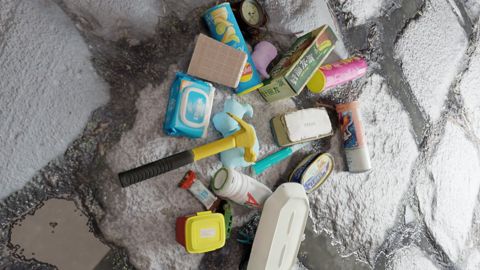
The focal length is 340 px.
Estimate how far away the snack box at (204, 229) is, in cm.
73.1
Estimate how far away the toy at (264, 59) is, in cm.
89.1
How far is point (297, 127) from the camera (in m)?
0.899
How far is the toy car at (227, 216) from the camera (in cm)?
78.6
